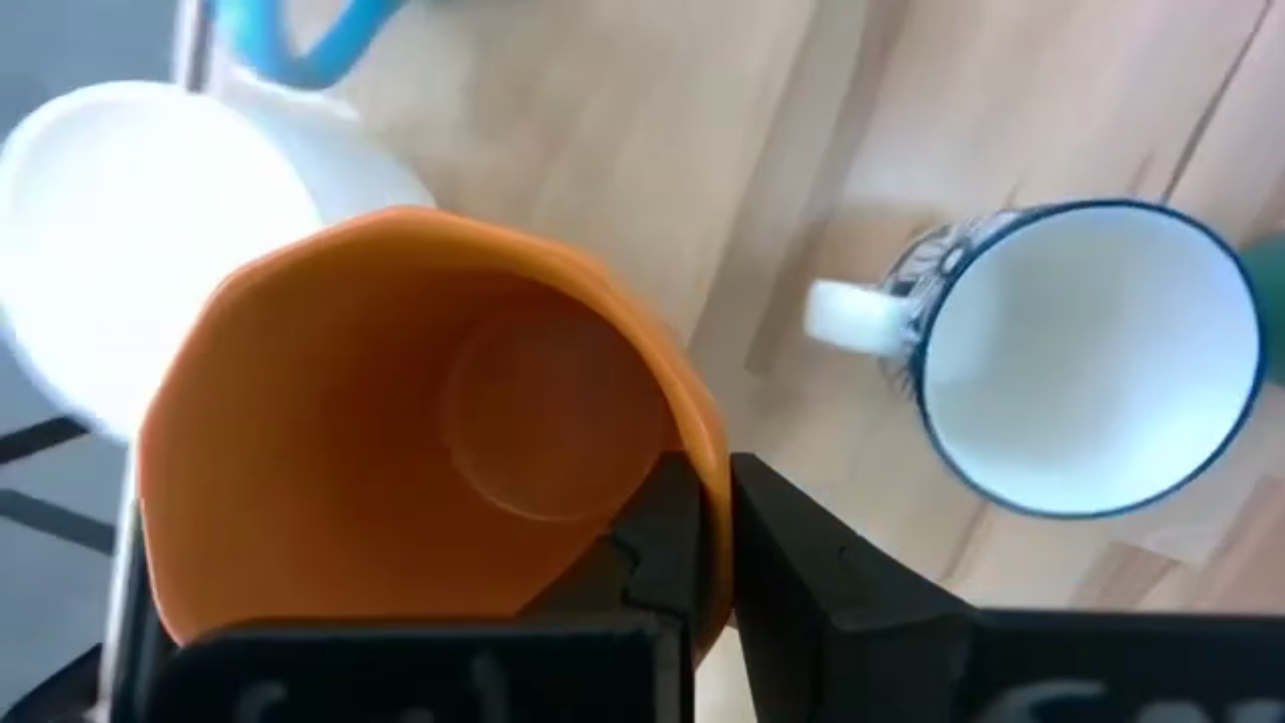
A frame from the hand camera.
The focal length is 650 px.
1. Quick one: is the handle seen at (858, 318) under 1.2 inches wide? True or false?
true
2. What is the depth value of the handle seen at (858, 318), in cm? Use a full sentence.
The camera sees the handle seen at (858, 318) at a depth of 17.6 centimetres.
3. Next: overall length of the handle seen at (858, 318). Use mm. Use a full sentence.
The longest visible dimension of the handle seen at (858, 318) is 29 millimetres.
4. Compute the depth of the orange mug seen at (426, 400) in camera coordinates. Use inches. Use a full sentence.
The depth of the orange mug seen at (426, 400) is 6.2 inches.
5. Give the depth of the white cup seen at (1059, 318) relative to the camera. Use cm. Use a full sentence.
The depth of the white cup seen at (1059, 318) is 17.2 centimetres.
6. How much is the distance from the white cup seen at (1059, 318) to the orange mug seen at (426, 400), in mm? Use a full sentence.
The straight-line distance between the white cup seen at (1059, 318) and the orange mug seen at (426, 400) is 165 millimetres.
